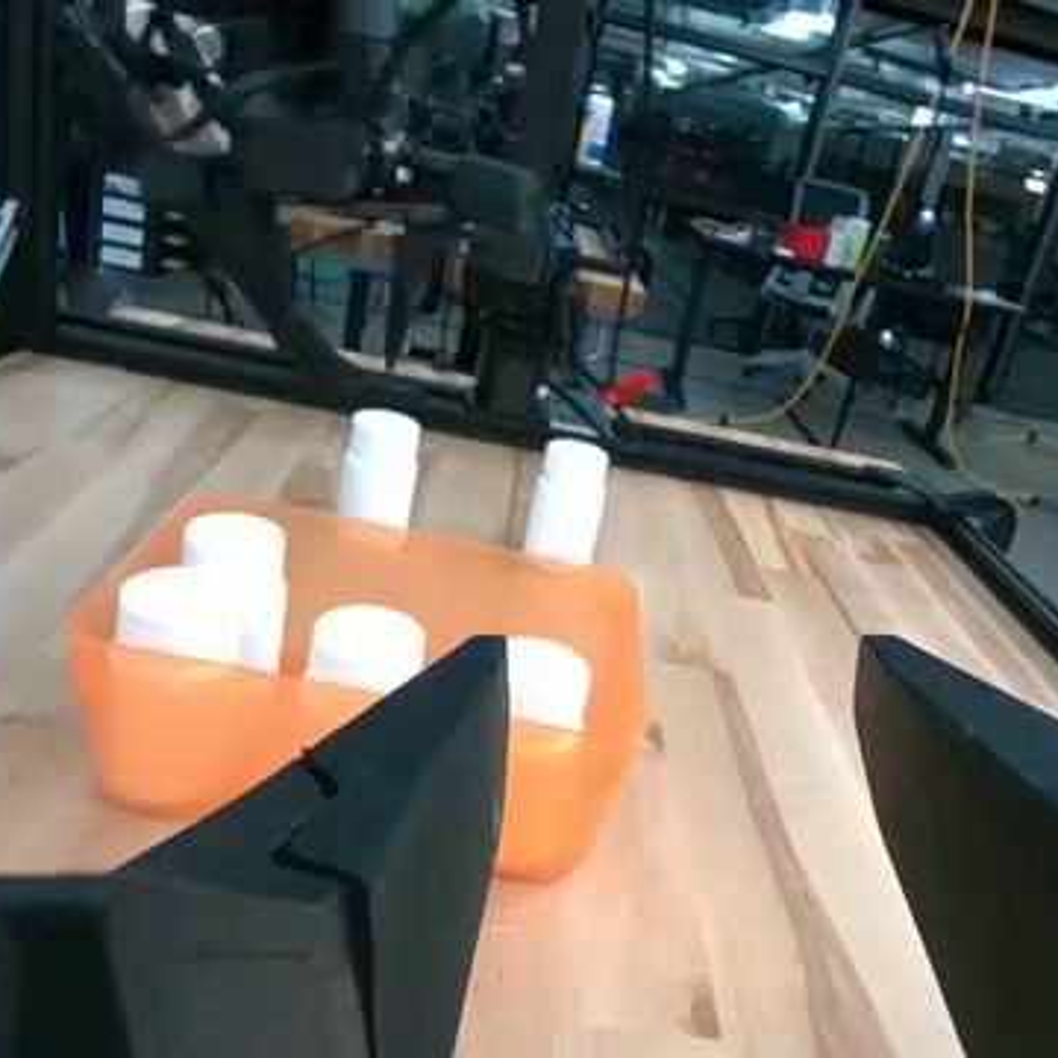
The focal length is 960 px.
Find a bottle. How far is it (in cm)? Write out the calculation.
Location: (380, 451)
Edges: (342, 461), (415, 473)
Size in the image = √((415 - 342)² + (473 - 461)²) = 74 px
Real size ≈ 3.9 cm
Distance from the camera = focal length × real size / size in the image = 960 × 3.9 / 74 = 50.6 cm
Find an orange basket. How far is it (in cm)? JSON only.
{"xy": [198, 724], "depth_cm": 29.4}
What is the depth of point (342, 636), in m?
0.308
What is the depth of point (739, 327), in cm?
384.9
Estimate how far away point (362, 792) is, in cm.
6.9
